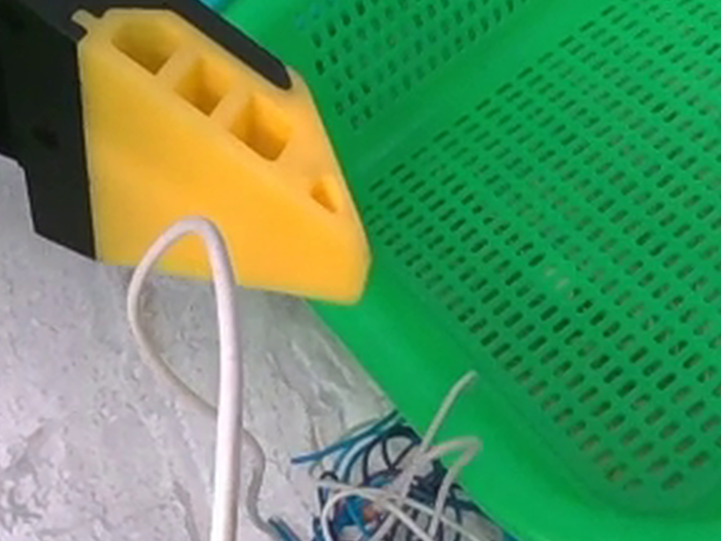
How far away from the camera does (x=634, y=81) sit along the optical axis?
42.7 centimetres

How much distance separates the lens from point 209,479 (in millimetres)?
384

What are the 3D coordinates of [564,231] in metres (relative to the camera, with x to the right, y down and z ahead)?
(0.079, -0.015, 0.402)

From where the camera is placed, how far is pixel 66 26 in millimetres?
157

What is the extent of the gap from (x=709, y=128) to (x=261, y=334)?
19.6cm

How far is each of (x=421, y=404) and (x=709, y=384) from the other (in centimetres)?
13.2

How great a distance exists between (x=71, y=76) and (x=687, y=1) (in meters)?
0.347

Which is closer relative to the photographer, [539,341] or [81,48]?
[81,48]

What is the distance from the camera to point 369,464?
0.376m

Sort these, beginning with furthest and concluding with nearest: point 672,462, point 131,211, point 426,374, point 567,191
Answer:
point 567,191 > point 672,462 > point 426,374 > point 131,211

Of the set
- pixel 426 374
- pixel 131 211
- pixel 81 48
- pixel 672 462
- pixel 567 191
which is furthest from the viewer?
pixel 567 191

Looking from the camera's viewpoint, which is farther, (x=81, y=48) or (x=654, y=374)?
(x=654, y=374)

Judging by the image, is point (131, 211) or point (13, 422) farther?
point (13, 422)

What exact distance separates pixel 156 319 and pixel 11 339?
0.071 meters

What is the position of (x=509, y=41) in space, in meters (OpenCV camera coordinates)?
(0.065, -0.102, 0.447)

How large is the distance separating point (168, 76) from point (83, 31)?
0.016 metres

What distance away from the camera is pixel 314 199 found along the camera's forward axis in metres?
0.170

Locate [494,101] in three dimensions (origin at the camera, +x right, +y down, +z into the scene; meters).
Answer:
(0.057, -0.074, 0.437)

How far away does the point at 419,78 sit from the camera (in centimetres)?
43.4

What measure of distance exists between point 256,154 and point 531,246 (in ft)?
0.835

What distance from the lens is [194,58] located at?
16.6 centimetres

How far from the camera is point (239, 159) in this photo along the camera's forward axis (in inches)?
6.37

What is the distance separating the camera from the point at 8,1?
15.8cm
